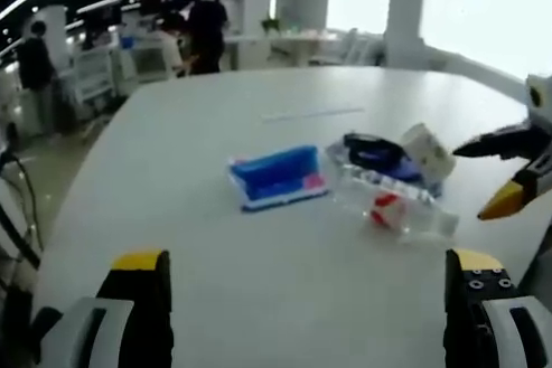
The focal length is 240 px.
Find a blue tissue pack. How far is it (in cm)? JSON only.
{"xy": [281, 178], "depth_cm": 34.1}
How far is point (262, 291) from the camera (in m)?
0.20
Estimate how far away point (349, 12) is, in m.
3.58
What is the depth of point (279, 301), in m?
0.20
